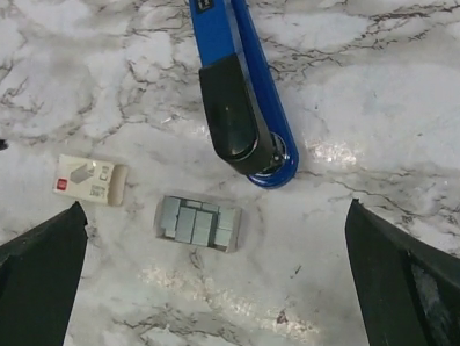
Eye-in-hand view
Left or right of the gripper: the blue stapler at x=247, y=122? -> right
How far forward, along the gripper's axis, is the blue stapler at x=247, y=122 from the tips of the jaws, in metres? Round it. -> 0.09
